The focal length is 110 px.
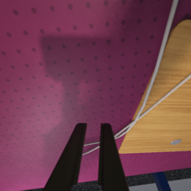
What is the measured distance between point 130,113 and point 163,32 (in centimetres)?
11.5

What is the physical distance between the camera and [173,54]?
0.108m

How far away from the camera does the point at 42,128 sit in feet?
0.624

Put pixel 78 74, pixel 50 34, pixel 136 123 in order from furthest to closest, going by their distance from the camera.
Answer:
pixel 136 123, pixel 78 74, pixel 50 34

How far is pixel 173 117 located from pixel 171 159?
9.01 inches

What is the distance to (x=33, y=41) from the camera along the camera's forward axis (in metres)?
0.105

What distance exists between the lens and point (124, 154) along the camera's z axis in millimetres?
273

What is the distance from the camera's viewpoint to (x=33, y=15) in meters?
0.093

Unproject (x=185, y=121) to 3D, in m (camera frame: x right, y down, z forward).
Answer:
(0.165, 0.047, 0.184)

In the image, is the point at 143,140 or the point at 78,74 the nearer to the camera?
the point at 78,74

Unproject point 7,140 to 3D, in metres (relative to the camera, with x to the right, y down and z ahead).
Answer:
(-0.152, 0.079, 0.210)

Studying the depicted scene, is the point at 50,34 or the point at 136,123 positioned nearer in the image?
the point at 50,34

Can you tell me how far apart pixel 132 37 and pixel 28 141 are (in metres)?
0.237

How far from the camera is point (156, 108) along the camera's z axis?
0.161m

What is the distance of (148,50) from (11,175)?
439 millimetres

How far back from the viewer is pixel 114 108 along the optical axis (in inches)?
6.43

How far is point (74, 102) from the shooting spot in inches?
6.05
